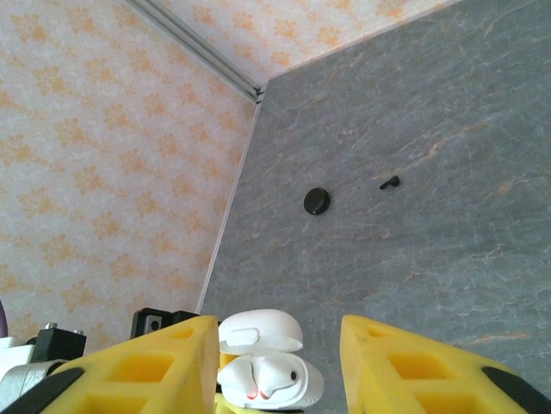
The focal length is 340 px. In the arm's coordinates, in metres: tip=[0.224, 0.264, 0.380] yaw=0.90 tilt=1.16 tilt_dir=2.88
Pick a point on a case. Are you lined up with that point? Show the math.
Case: at (270, 384)
Spot straight below the gripper: (537, 384)
Gap right in the picture: about -0.045 m
Gap up in the picture: about -0.010 m
Picture right, in the arm's axes = (cos(yaw), sin(yaw)) = (cos(0.90), sin(0.90)) = (0.622, 0.783)
Picture up, in the arm's axes = (-sin(yaw), cos(yaw)) = (-0.783, 0.622)
Move = gap right * picture right + gap up * picture up = -0.045 * (0.622, 0.783) + (-0.010) * (-0.783, 0.622) = (-0.020, -0.041) m
New position = tip + move = (0.224, 0.264) + (-0.020, -0.041) = (0.204, 0.223) m
Distance to move = sqrt((-0.020)^2 + (-0.041)^2) = 0.046 m
Lined up (within 0.02 m)? 0.046 >= 0.02, so no
